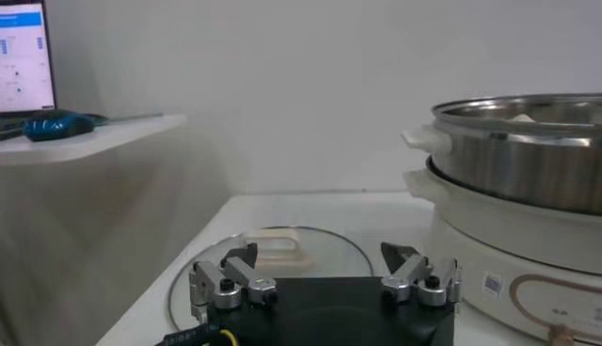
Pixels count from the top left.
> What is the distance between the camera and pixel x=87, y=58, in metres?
0.695 m.
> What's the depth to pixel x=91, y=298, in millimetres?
909 mm.
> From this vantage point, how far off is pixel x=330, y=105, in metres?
0.675 m.
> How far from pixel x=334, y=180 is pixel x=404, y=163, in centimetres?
16.4 cm.
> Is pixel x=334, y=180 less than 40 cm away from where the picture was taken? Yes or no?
No.
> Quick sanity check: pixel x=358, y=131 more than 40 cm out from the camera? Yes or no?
Yes.
